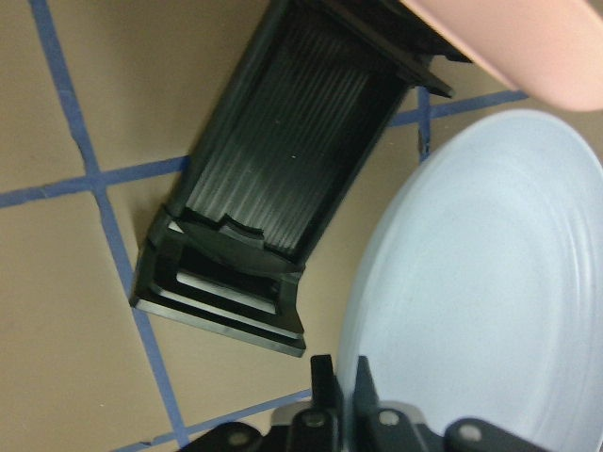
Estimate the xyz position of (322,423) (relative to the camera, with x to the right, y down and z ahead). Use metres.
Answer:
(0.004, 0.051, 0.111)

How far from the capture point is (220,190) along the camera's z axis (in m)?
0.34

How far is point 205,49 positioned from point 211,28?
0.01m

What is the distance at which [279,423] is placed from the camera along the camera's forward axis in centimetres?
12.4

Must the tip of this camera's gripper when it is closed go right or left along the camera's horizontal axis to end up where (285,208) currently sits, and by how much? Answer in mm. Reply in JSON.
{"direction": "left", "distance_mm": 28}

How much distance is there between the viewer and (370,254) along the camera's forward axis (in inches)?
5.93

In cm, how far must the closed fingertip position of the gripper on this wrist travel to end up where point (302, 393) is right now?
32.1

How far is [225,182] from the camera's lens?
335 millimetres

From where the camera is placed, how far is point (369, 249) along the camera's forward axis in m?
0.15

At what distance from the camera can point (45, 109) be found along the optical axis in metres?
0.29

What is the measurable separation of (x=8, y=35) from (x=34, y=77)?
28mm

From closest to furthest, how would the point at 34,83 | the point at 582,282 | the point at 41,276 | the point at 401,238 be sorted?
1. the point at 401,238
2. the point at 582,282
3. the point at 34,83
4. the point at 41,276

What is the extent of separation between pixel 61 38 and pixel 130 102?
0.183 ft

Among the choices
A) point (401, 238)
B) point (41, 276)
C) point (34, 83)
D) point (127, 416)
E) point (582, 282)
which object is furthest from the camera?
point (127, 416)

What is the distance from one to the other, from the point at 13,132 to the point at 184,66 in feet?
0.40

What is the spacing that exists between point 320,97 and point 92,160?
6.83 inches

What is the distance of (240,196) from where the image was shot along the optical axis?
1.123 feet

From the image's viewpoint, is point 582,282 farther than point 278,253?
No

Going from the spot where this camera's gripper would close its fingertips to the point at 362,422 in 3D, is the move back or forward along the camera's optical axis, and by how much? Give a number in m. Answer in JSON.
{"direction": "back", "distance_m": 0.045}

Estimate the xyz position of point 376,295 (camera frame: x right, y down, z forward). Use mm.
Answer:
(27, 27, 169)

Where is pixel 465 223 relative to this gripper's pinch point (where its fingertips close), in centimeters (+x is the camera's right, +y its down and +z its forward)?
(5.8, -5.9, 2.9)

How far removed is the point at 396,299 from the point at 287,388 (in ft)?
1.02

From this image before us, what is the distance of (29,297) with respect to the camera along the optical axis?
33.7cm

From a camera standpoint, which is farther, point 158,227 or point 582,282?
point 158,227

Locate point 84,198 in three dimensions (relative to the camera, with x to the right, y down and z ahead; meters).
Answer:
(-0.163, -0.020, 0.321)

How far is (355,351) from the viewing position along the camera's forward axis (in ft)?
0.47
